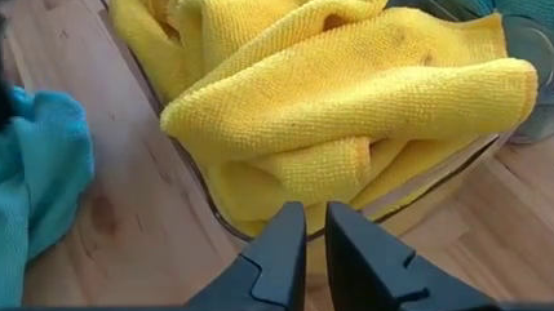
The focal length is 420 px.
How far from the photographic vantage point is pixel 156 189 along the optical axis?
30.5 cm

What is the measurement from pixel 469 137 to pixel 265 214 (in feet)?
0.29

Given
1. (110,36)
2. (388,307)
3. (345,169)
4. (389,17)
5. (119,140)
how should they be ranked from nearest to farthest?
(388,307) < (345,169) < (389,17) < (119,140) < (110,36)

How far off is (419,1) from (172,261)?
220 mm

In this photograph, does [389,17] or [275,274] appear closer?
[275,274]

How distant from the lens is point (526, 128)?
0.28m

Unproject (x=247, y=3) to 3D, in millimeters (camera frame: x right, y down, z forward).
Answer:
(-14, -71, 196)

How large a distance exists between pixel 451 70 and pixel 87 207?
10.18 inches

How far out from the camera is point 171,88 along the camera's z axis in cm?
23.5

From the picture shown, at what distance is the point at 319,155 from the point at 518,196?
178 millimetres

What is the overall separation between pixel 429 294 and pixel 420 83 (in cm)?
11.1

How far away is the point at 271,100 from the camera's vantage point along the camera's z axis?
170mm

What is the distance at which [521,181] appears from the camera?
0.27 m

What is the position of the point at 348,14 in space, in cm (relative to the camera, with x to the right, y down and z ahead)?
(3.2, -6.4, 19.0)

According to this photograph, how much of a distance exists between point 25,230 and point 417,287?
0.875 feet

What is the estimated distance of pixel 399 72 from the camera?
6.66 inches

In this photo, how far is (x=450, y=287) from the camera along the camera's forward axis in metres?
0.06

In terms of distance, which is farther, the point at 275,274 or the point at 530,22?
the point at 530,22

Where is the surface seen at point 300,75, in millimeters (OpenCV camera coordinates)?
(10, -33, 175)

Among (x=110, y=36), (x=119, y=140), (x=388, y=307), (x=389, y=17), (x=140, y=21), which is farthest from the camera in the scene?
(x=110, y=36)

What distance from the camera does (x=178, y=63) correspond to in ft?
0.77

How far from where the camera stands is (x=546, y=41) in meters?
0.19

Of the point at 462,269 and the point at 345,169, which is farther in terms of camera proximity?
the point at 462,269
